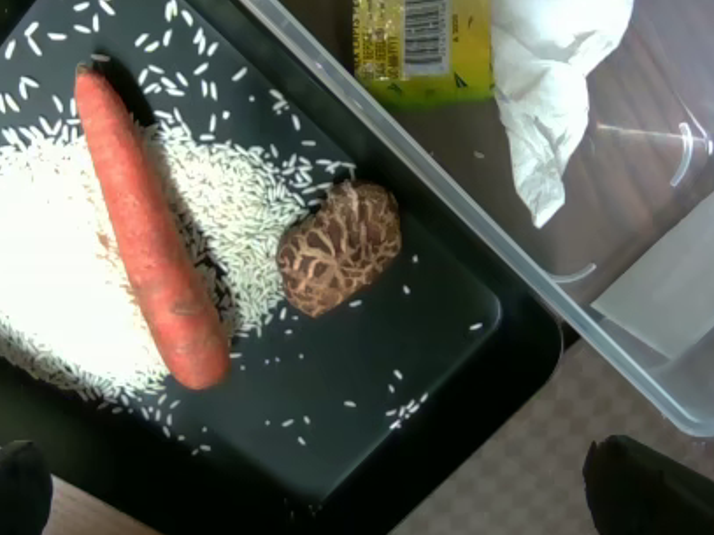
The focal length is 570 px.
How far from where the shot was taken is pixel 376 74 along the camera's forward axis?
22.2cm

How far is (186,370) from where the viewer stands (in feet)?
0.771

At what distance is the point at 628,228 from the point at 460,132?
10.8 cm

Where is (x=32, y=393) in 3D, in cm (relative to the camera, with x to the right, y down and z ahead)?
(-14.6, 5.7, 24.5)

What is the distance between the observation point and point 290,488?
30.4 centimetres

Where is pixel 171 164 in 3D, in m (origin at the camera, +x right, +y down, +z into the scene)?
(-0.077, -0.043, 0.231)

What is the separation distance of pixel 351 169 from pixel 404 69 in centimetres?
4.9

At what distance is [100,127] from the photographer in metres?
0.202

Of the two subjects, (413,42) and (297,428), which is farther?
(297,428)

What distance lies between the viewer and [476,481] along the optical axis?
1.100 feet

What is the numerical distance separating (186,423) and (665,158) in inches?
10.61

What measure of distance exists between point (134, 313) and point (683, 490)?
8.83 inches

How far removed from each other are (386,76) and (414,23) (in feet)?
0.071

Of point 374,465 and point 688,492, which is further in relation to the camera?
point 374,465

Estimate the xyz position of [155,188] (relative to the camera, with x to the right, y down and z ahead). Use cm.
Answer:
(-7.8, -3.1, 21.6)

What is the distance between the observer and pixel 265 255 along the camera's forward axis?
25.5 centimetres

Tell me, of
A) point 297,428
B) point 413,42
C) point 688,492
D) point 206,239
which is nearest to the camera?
point 688,492

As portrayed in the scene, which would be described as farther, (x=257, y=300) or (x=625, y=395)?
(x=625, y=395)

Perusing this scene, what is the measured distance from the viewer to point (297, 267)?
0.786ft

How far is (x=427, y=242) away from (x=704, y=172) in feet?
0.482

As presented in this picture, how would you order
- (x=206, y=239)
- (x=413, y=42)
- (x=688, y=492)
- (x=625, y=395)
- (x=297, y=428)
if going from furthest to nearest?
(x=625, y=395) > (x=297, y=428) > (x=206, y=239) > (x=413, y=42) > (x=688, y=492)

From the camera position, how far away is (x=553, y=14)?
227mm

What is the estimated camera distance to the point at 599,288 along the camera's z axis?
1.002 ft
